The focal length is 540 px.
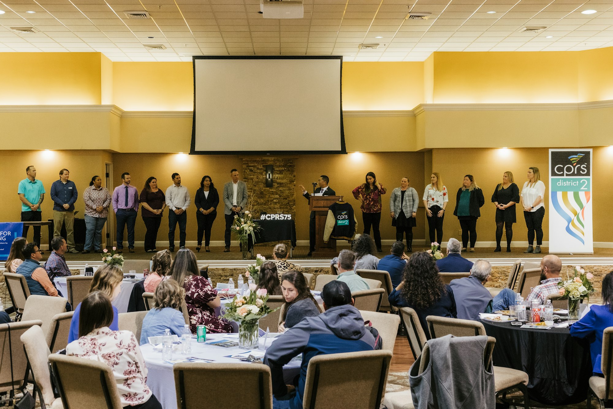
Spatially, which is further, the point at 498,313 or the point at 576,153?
the point at 576,153

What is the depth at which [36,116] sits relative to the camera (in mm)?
12156

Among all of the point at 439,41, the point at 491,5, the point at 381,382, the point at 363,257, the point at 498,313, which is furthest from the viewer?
the point at 439,41

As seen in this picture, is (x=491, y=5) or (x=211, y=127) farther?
(x=211, y=127)

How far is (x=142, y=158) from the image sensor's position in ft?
44.1

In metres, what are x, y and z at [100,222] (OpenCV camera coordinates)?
(-4.28, 0.38, 11.27)

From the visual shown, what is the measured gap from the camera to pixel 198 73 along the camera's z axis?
41.6ft

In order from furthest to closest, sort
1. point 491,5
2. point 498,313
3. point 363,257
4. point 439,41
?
point 439,41
point 491,5
point 363,257
point 498,313

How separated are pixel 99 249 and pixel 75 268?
1658 millimetres

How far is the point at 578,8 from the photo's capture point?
9641 mm

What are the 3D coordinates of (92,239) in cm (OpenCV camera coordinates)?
(-448, 74, 1135)

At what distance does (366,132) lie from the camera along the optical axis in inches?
521

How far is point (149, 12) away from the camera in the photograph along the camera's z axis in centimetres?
970

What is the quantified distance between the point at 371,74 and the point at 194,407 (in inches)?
466

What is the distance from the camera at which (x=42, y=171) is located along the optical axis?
12656mm

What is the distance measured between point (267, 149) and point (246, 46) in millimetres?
2369

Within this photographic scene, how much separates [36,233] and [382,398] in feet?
31.8

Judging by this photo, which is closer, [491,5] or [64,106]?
[491,5]

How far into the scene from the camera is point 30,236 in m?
12.3

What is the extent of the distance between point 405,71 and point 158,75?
6.13m

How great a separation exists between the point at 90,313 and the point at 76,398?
0.46 metres

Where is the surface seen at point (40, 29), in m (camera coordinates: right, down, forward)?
(-5.22, -3.44, 10.65)

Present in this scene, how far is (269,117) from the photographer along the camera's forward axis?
12742 millimetres
